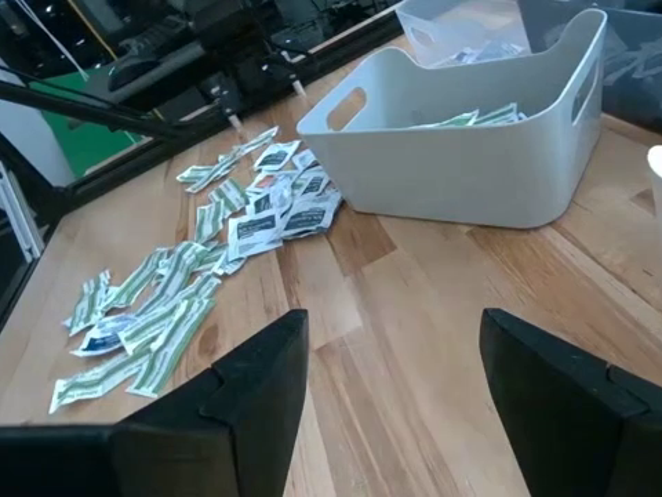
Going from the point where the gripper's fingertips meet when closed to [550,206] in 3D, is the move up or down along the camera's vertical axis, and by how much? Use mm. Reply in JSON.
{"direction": "up", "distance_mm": 44}

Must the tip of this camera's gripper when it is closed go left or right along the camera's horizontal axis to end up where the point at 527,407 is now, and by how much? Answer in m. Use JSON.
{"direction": "right", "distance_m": 0.019}

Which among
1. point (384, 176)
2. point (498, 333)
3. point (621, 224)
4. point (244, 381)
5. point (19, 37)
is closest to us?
point (244, 381)

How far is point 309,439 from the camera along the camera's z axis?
235 mm

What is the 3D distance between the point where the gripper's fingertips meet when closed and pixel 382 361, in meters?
0.152

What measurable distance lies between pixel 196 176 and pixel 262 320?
1.075 ft

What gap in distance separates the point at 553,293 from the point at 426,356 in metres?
0.078

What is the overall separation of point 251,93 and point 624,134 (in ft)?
1.735

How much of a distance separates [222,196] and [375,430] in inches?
13.76

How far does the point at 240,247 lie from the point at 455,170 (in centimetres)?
21.2

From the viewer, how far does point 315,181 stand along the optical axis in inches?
17.17

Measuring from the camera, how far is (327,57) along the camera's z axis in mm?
695

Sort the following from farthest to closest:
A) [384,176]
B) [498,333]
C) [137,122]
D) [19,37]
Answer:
[19,37]
[137,122]
[384,176]
[498,333]

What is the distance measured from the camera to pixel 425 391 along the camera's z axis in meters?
0.227

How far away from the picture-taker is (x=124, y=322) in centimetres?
39.7

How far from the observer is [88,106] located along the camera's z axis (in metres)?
0.655

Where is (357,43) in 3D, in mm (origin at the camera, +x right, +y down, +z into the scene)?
(43, -321, 694)

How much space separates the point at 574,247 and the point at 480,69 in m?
0.175

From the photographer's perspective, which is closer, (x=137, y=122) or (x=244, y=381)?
(x=244, y=381)

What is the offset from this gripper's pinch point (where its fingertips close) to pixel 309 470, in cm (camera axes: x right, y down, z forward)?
(-2.7, 9.2, 11.4)

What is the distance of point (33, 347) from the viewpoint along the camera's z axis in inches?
17.39

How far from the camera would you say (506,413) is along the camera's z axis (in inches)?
3.49

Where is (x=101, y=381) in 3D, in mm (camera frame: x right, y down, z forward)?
(-175, 102, 349)

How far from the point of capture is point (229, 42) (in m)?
0.635

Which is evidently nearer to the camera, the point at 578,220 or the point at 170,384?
the point at 578,220

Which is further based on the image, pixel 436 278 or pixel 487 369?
pixel 436 278

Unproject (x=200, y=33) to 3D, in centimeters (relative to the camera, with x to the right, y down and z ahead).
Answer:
(-17.6, -29.1, 61.2)
